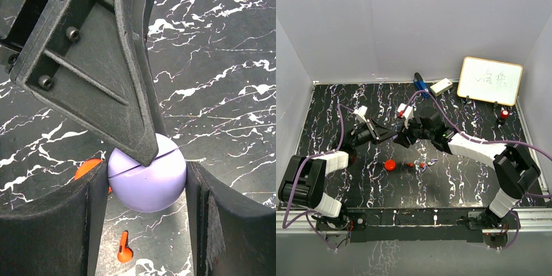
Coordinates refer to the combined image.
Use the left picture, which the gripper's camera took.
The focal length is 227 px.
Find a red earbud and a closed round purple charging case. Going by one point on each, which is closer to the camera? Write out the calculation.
Red earbud: at (125, 249), depth ≈ 26.0 cm
Closed round purple charging case: at (150, 186), depth ≈ 13.0 cm
Compare the depths: 13.0 < 26.0
Closer: closed round purple charging case
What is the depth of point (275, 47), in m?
0.345
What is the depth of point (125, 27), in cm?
11.1
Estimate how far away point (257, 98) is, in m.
0.320
